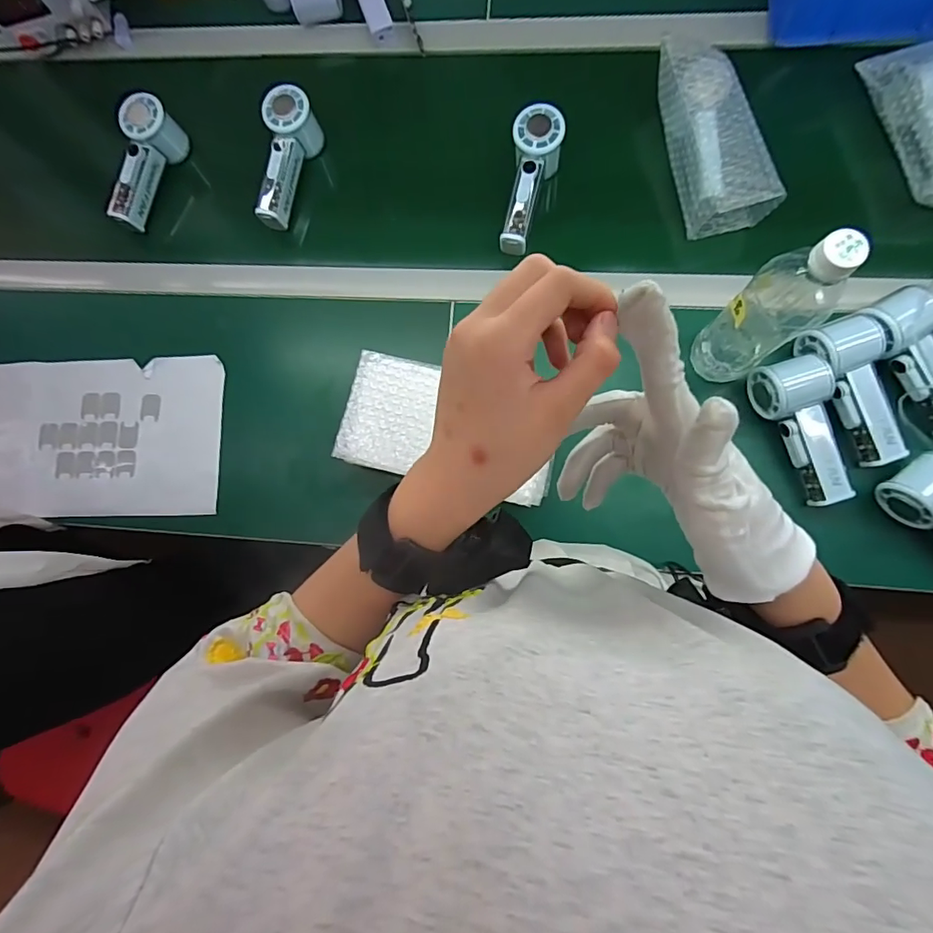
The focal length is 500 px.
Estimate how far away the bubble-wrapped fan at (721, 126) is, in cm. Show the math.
Edge pixels: (685, 38), (730, 232)
Physical size: about 22.7 cm
Size in the image = sqrt((730 - 685)^2 + (232 - 38)^2) = 199 px
Depth = focal length * physical size / size in the image = 500 * 22.7 / 199 = 57.0 cm
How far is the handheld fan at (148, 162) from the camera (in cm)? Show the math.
Edge pixels: (156, 96), (140, 232)
Physical size: about 17.3 cm
Size in the image = sqrt((156 - 140)^2 + (232 - 96)^2) = 137 px
Depth = focal length * physical size / size in the image = 500 * 17.3 / 137 = 63.1 cm
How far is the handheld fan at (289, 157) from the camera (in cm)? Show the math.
Edge pixels: (295, 85), (286, 231)
Physical size: about 18.0 cm
Size in the image = sqrt((295 - 286)^2 + (231 - 85)^2) = 146 px
Depth = focal length * physical size / size in the image = 500 * 18.0 / 146 = 61.6 cm
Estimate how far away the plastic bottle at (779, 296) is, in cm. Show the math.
Edge pixels: (692, 364), (869, 241)
Physical size: about 19.6 cm
Size in the image = sqrt((869 - 692)^2 + (364 - 241)^2) = 216 px
Depth = focal length * physical size / size in the image = 500 * 19.6 / 216 = 45.4 cm
